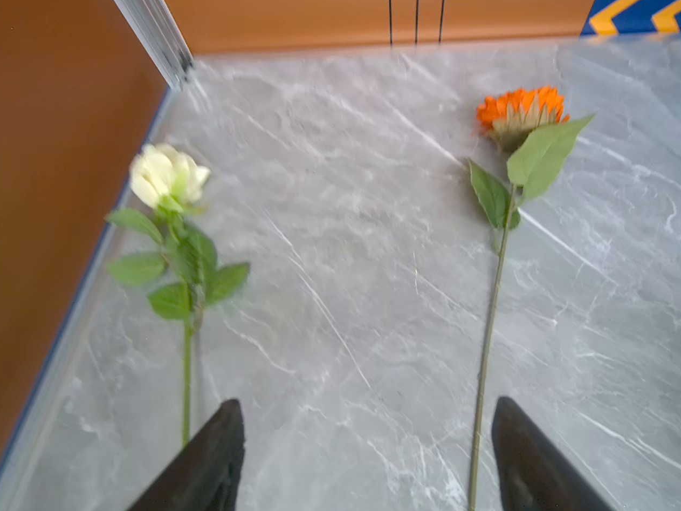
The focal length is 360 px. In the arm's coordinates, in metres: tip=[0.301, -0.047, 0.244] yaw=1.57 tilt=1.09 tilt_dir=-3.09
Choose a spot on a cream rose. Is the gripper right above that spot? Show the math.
Cream rose: pixel (192, 259)
Where the gripper would land: (393, 467)
Offset right in the image: about -0.193 m
Offset up in the image: about 0.166 m
Image right, in the arm's axes = (cos(yaw), sin(yaw)) = (cos(1.57), sin(1.57)) = (0.001, 1.000)
Image up, in the arm's axes = (-sin(yaw), cos(yaw)) = (-1.000, 0.001)
Move = offset right * image right + offset up * image up = -0.193 * (0.001, 1.000) + 0.166 * (-1.000, 0.001) = (-0.166, -0.193) m
New position = tip + move = (0.301, -0.047) + (-0.166, -0.193) = (0.135, -0.240) m
Distance to move = sqrt((-0.166)^2 + (-0.193)^2) = 0.255 m
Lined up (within 0.02 m)? 0.255 >= 0.02, so no
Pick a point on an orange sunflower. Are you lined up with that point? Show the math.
Orange sunflower: pixel (539, 155)
Where the gripper would land: (393, 467)
Offset right in the image: about 0.155 m
Offset up in the image: about 0.230 m
Image right, in the arm's axes = (cos(yaw), sin(yaw)) = (cos(1.57), sin(1.57)) = (0.001, 1.000)
Image up, in the arm's axes = (-sin(yaw), cos(yaw)) = (-1.000, 0.001)
Move = offset right * image right + offset up * image up = 0.155 * (0.001, 1.000) + 0.230 * (-1.000, 0.001) = (-0.230, 0.155) m
New position = tip + move = (0.301, -0.047) + (-0.230, 0.155) = (0.071, 0.108) m
Distance to move = sqrt((-0.230)^2 + 0.155^2) = 0.277 m
Lined up (within 0.02 m)? 0.277 >= 0.02, so no
